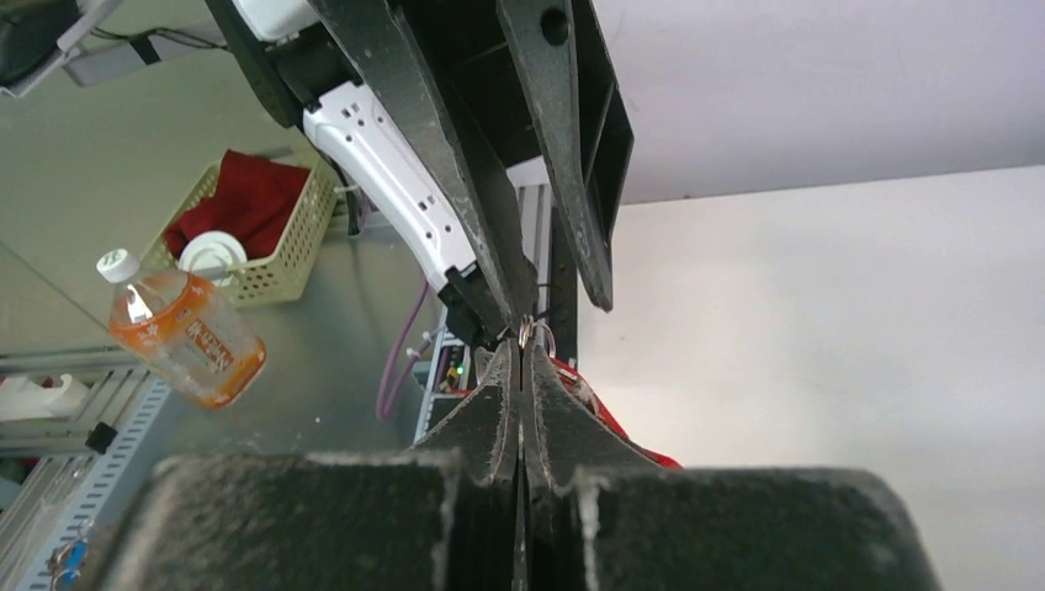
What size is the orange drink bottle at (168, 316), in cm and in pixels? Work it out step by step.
Actual span ≈ 17.3 cm
Edge pixels: (120, 277), (250, 382)
Span in pixels = √((250 - 120)² + (382 - 277)²) = 167 px
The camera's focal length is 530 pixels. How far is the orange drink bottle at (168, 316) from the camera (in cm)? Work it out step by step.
Distance from the camera = focal length × actual span / span in pixels = 530 × 17.3 / 167 = 54.9 cm
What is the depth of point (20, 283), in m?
1.24
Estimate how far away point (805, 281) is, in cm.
59.4
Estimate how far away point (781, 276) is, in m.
0.61
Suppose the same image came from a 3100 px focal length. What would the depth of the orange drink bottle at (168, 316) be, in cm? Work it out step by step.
Distance from the camera = focal length × actual span / span in pixels = 3100 × 17.3 / 167 = 321.1 cm
